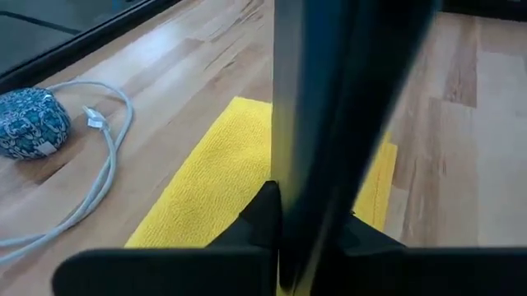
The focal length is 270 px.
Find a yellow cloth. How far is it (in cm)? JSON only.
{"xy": [220, 177], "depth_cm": 21.7}
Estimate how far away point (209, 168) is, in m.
0.223
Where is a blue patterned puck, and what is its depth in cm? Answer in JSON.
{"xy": [35, 122], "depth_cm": 21.7}
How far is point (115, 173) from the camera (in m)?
0.225
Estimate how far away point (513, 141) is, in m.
0.235
